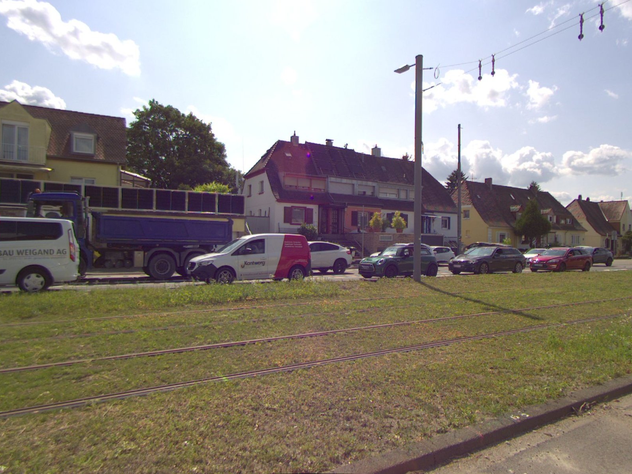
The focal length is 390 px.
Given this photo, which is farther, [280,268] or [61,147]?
[61,147]

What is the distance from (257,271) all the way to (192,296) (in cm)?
393

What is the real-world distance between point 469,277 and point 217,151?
35347 mm

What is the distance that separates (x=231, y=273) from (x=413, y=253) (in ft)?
23.6

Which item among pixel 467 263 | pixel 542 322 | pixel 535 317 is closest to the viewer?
pixel 542 322

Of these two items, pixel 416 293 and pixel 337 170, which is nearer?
pixel 416 293

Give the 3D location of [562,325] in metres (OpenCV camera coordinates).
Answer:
(4.73, 1.63, 7.46)

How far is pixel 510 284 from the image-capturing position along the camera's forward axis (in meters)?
14.2

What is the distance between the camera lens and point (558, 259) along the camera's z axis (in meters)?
23.1

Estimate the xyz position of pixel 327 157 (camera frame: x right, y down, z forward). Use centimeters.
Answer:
(118, -766, 3899)

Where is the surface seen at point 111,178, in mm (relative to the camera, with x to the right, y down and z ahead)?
(-13766, -3771, 26239)

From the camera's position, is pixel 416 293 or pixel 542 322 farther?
pixel 416 293

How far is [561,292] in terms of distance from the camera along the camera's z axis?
1227 cm

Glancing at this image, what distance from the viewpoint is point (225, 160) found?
147 ft

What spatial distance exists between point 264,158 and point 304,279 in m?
24.1

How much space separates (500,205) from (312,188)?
1156 inches

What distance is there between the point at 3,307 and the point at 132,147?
38.5m

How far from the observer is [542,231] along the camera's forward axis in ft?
177

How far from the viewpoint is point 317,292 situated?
437 inches

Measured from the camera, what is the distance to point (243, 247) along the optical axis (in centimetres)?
1317

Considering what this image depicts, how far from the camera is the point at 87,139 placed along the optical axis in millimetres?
25866

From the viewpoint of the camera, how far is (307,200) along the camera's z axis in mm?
34567

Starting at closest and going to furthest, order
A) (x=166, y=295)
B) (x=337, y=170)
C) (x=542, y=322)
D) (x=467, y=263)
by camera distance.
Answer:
(x=542, y=322)
(x=166, y=295)
(x=467, y=263)
(x=337, y=170)
